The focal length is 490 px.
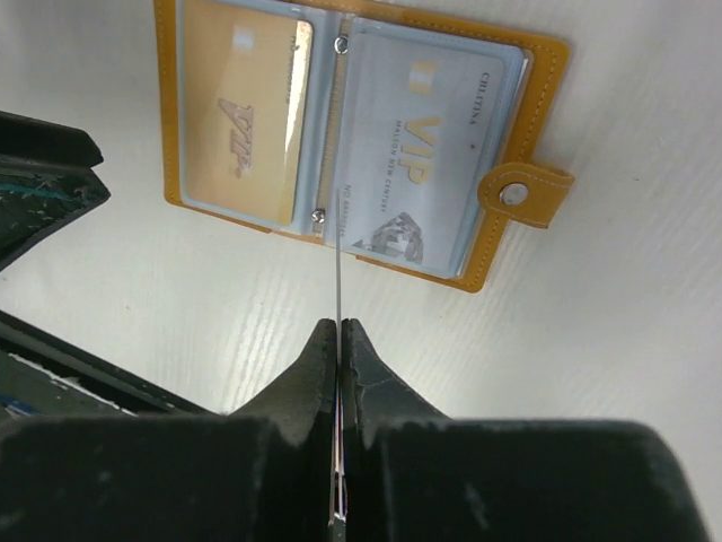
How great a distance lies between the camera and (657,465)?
32 millimetres

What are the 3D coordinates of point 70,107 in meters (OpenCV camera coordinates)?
(-0.143, -0.080, 0.234)

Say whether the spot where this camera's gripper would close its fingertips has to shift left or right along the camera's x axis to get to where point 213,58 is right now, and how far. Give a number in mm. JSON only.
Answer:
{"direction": "left", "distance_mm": 52}

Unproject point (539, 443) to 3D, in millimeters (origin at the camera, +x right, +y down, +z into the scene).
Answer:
(12, 12, 33)

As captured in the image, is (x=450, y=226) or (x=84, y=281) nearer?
(x=450, y=226)

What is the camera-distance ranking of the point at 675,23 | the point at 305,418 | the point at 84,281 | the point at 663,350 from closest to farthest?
1. the point at 305,418
2. the point at 675,23
3. the point at 663,350
4. the point at 84,281

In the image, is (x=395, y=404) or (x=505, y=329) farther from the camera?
(x=505, y=329)

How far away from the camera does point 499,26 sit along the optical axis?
0.554ft

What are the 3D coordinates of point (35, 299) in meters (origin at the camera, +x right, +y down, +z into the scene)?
(-0.219, 0.019, 0.318)

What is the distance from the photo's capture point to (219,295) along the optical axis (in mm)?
268

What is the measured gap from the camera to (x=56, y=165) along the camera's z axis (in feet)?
0.54

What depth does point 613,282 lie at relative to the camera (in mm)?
203

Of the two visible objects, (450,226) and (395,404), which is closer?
(395,404)

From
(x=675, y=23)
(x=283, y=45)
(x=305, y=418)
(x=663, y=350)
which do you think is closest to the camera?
(x=305, y=418)

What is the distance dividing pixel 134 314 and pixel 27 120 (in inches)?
5.75

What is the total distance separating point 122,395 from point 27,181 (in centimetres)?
23.0

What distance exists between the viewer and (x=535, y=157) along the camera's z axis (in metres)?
0.19

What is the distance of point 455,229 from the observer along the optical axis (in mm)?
201

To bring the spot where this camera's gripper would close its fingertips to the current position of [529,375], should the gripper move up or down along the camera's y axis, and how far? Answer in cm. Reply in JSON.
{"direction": "down", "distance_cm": 3.3}

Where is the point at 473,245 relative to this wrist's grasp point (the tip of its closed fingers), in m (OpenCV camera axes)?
(0.053, -0.028, 0.055)

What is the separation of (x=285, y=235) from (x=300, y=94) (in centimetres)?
6.8

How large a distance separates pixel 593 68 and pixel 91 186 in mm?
180

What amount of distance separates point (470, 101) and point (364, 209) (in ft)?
0.20

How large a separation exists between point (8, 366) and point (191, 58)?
12.14 inches

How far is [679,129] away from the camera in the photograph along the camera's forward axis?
170mm

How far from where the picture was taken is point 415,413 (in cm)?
7.7

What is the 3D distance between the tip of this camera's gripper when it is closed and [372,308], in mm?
95
